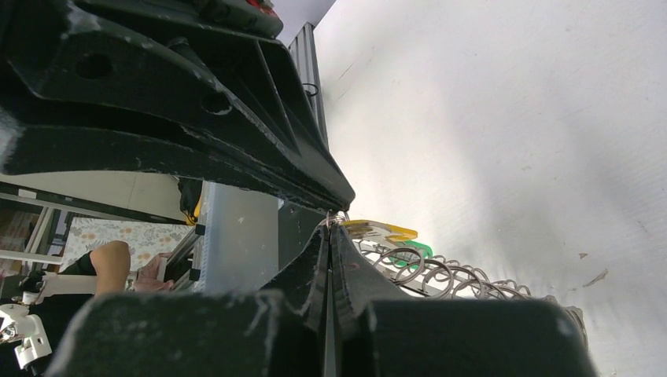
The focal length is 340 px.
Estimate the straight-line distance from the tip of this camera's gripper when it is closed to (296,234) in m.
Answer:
0.379

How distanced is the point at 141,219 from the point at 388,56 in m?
2.644

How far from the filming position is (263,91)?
0.448ft

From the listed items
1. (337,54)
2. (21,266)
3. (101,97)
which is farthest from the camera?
(21,266)

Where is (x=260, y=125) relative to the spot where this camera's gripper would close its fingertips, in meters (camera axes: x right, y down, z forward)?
(-0.023, -0.040, -0.035)

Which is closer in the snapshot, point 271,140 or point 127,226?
point 271,140

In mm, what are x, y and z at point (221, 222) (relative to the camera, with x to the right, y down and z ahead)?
(-267, 74, 804)

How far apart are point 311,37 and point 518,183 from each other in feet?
1.787

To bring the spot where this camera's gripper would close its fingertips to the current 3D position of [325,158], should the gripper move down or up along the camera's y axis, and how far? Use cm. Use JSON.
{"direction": "up", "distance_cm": 3.3}

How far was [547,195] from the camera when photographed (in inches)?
9.93

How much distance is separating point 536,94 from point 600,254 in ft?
0.451

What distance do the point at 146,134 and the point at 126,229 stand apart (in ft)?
9.070

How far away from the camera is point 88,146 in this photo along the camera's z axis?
93mm

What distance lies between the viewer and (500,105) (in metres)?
0.304

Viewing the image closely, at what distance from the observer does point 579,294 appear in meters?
0.219

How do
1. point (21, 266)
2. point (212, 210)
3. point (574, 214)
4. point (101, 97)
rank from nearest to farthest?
point (101, 97) < point (574, 214) < point (212, 210) < point (21, 266)

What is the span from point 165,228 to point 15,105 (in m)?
2.746

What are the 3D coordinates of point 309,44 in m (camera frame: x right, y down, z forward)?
(-0.048, -0.289, 0.664)

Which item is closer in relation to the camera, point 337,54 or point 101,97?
point 101,97

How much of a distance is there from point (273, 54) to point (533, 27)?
270 millimetres

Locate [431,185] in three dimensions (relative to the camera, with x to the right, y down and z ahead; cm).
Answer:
(9.8, -0.6, 34.1)

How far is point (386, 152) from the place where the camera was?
1.346 ft

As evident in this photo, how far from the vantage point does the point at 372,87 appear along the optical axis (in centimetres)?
47.3

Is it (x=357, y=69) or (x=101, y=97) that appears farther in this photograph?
(x=357, y=69)

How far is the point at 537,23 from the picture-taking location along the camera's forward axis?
0.977 ft

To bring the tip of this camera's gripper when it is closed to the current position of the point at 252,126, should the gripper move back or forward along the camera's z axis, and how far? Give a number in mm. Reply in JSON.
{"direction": "back", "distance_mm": 37}

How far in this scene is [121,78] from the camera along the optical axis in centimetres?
8.0
